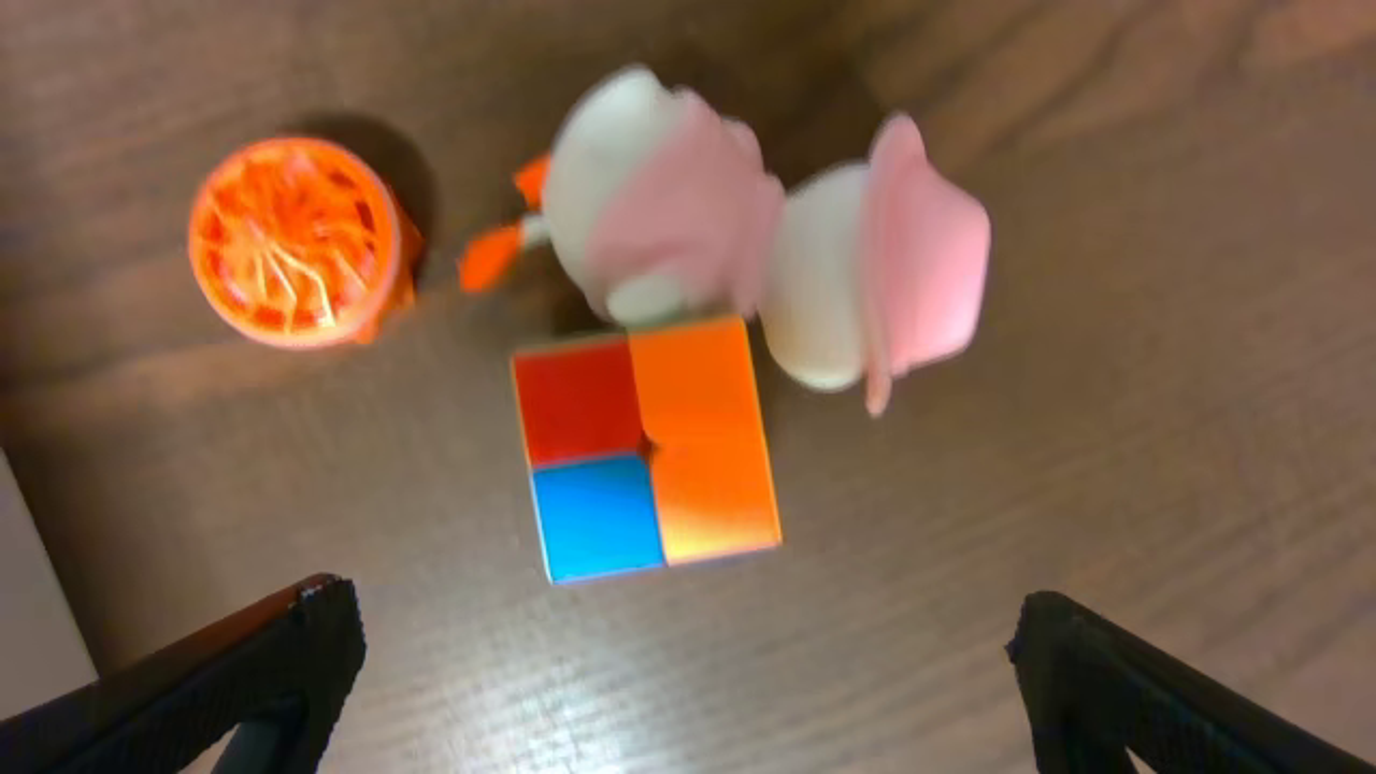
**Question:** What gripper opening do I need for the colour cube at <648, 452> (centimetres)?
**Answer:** 4.9 cm

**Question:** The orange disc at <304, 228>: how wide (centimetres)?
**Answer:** 5.2 cm

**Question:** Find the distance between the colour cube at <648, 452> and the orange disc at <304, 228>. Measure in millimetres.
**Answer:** 103 mm

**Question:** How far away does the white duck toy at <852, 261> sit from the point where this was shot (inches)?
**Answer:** 5.8 in

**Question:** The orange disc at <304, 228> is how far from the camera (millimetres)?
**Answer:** 170 mm

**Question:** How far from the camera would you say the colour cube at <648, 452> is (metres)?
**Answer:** 0.145 m

